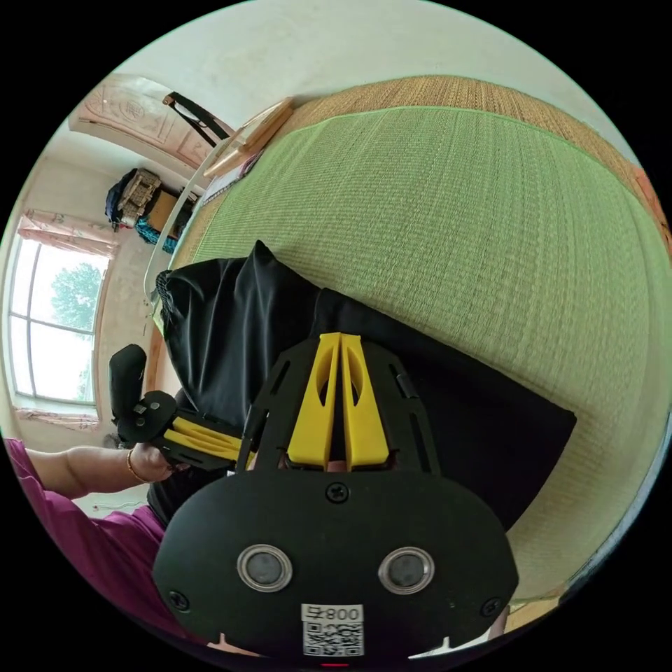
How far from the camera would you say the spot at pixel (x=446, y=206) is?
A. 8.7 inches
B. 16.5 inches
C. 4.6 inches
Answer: A
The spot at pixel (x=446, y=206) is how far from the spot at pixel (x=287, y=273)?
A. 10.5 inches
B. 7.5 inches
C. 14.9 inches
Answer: A
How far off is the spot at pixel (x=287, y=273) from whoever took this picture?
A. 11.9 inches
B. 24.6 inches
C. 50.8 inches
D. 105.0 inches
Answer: A
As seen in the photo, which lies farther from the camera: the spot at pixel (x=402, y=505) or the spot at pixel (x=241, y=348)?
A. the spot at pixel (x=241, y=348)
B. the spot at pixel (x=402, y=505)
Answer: A
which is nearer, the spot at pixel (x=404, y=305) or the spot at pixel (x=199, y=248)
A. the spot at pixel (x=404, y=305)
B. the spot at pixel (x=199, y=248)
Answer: A
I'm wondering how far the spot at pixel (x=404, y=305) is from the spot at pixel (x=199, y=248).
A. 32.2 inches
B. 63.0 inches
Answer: A
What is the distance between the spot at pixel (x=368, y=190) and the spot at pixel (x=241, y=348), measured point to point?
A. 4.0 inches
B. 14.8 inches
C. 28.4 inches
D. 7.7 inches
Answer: B
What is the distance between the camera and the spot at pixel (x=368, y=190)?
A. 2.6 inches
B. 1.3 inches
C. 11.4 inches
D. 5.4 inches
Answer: C
